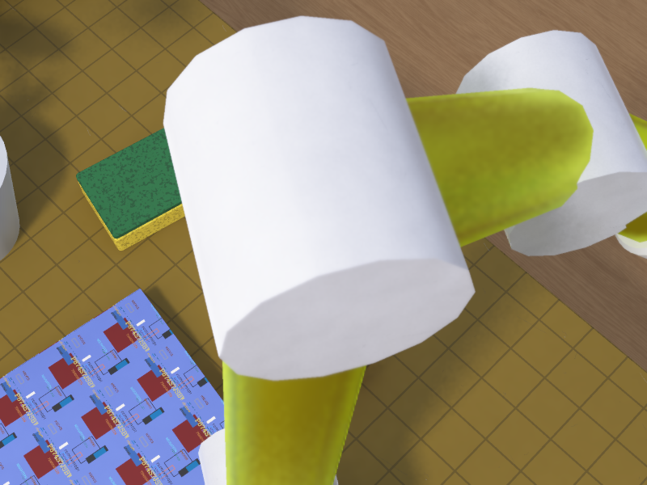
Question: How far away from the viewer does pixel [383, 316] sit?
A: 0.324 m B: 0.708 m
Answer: A

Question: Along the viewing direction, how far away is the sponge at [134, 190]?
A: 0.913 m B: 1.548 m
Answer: A

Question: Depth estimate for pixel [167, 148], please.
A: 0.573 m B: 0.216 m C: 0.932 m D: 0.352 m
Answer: C

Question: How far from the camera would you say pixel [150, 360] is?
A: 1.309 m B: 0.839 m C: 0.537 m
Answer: B

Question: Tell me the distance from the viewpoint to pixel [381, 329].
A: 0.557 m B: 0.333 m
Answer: B

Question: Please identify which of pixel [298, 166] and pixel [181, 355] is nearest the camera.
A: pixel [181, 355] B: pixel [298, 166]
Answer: B

